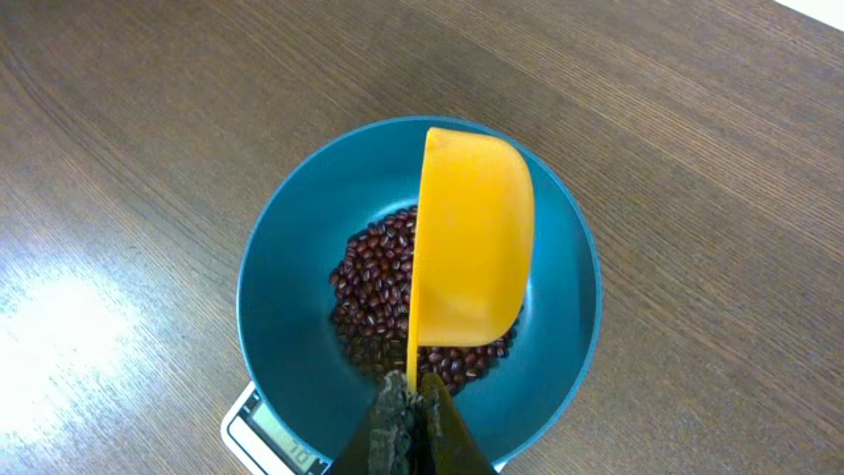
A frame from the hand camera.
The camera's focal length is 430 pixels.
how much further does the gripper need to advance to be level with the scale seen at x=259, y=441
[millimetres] 120
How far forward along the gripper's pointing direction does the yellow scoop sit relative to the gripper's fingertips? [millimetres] 20
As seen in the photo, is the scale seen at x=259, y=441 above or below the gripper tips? below
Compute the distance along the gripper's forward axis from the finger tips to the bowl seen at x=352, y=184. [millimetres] 165
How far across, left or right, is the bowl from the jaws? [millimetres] left 39
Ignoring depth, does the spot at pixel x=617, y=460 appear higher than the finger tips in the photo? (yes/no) no
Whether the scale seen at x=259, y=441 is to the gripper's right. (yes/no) no
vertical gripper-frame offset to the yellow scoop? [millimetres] up 26
